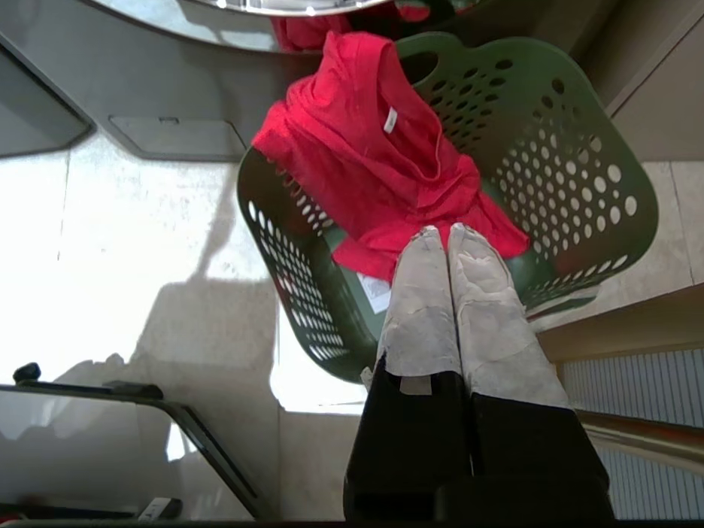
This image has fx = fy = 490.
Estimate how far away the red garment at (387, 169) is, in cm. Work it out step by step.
Actual size ≈ 17.3 cm
Endpoints: (326, 212), (442, 131)
Size in the image = √((442 - 326)² + (212 - 131)²) = 141 px
Distance = focal length · actual size / size in the image = 490 · 17.3 / 141 = 60.1 cm
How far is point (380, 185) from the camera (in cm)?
59.0
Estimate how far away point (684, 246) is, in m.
0.84
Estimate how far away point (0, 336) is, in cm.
71.9
